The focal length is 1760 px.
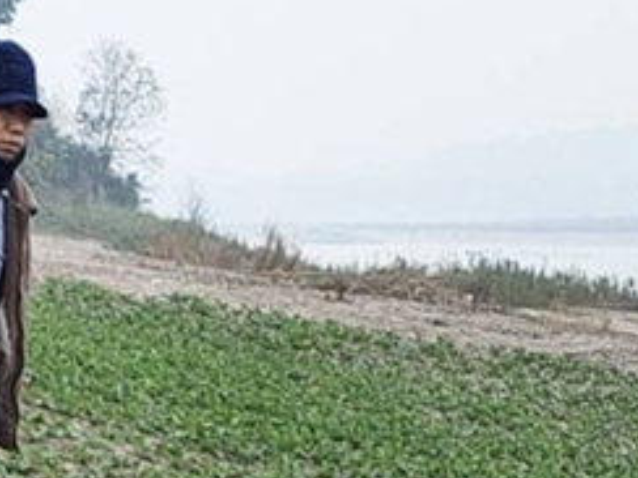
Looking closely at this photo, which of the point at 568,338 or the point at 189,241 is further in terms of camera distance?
the point at 189,241

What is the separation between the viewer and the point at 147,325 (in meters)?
20.1

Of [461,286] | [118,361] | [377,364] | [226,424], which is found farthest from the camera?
[461,286]

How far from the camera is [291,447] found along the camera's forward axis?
12.8 metres

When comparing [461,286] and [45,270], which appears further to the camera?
[461,286]

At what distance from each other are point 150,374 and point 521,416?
11.6 feet

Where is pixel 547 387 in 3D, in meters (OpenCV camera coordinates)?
(2.41, 1.59, 19.00)

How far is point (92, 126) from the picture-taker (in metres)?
64.4

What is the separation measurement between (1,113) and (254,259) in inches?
1169

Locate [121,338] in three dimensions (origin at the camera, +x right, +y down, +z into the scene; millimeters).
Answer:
(-2031, 1025, 18025)

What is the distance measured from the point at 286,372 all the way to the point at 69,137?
46354 mm

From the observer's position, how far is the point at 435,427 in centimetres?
1487

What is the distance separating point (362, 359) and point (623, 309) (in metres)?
15.8

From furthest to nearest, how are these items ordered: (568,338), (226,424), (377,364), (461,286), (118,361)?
(461,286) > (568,338) > (377,364) > (118,361) > (226,424)

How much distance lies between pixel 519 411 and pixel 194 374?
313cm

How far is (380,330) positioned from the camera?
77.1 feet

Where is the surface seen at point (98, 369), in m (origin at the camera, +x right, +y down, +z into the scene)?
(-1.87, 1.11, 14.84)

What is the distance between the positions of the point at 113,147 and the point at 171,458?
53653 millimetres

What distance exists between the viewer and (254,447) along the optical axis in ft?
41.2

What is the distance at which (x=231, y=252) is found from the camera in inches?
1390

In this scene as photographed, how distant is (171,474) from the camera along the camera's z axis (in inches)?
432

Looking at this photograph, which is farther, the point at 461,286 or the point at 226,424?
the point at 461,286

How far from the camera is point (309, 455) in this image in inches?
497
